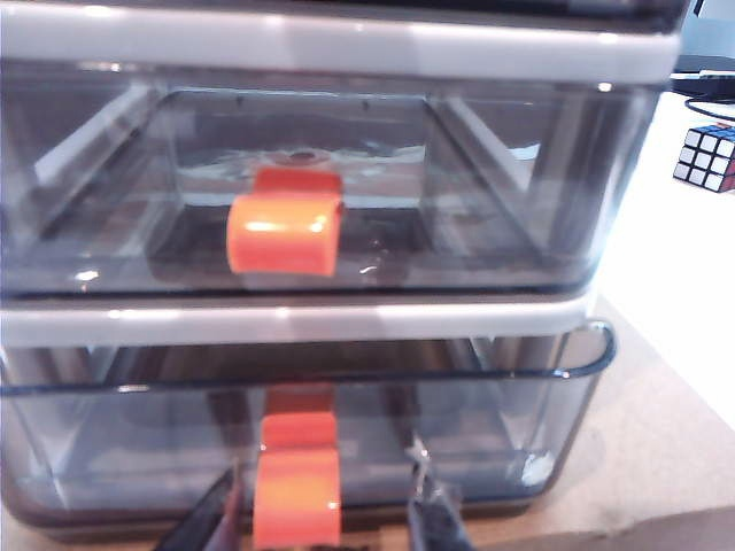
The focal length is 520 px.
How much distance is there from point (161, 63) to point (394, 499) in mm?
106

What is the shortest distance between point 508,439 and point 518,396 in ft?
0.038

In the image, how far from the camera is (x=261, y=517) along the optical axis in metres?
0.097

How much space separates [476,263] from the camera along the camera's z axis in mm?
108

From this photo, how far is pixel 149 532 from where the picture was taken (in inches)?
4.82

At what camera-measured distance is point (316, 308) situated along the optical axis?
4.08 inches

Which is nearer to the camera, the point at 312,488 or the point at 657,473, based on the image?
the point at 312,488

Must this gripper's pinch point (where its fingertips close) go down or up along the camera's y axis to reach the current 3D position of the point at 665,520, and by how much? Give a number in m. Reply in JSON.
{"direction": "down", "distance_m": 0.025}

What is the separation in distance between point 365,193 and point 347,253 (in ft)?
0.041

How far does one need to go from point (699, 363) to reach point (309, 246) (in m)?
0.341

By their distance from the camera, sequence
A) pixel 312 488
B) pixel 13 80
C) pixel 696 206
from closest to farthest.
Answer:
pixel 13 80, pixel 312 488, pixel 696 206

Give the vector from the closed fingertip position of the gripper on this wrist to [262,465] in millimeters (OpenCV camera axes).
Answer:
(-14, 0, 10)

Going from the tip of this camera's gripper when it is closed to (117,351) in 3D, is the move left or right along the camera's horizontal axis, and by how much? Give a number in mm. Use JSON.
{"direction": "left", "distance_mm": 43}

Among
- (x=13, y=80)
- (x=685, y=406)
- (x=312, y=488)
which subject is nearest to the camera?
(x=13, y=80)

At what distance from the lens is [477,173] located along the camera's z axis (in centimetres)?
9.9

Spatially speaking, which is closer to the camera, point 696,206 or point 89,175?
point 89,175

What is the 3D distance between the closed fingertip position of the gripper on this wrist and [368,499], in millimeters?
36

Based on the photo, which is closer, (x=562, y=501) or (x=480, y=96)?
(x=480, y=96)

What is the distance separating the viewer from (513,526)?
130 mm

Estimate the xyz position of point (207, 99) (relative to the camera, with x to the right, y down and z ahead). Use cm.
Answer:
(-2.7, -2.9, 8.4)

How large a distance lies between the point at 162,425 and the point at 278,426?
25mm

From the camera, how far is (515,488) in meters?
0.130

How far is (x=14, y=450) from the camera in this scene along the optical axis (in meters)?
0.112

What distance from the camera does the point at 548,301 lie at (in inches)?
4.40

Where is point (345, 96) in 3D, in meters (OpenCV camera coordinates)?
(-0.005, -0.030, 0.087)

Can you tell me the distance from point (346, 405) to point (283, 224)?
0.160 feet

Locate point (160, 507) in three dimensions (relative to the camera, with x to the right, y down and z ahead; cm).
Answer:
(-5.0, 5.3, 12.1)
